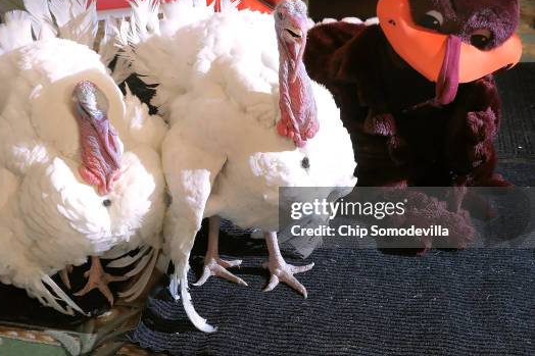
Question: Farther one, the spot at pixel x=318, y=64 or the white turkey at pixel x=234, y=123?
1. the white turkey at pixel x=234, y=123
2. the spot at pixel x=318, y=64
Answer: 2. the spot at pixel x=318, y=64

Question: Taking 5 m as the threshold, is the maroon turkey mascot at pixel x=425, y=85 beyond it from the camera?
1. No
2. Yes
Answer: 1. No

